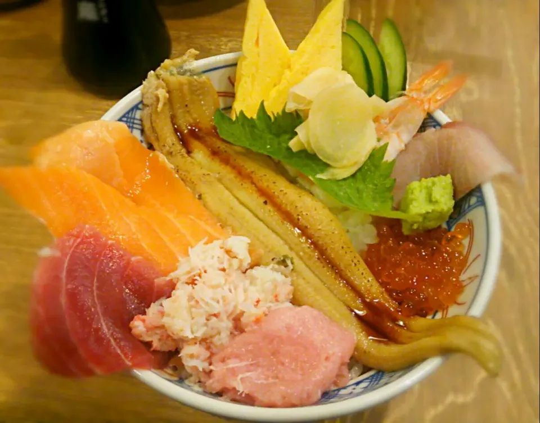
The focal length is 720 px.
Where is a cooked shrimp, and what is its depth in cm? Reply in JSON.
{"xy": [415, 107], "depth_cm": 29.4}
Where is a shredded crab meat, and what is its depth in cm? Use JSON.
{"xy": [212, 302], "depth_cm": 23.6}
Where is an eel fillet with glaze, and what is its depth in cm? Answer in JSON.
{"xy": [294, 227], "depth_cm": 27.5}
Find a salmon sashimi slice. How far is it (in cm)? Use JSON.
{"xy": [129, 172], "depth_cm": 28.4}
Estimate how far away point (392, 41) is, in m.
0.309
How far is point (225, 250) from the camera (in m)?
0.250
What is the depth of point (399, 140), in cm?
29.2
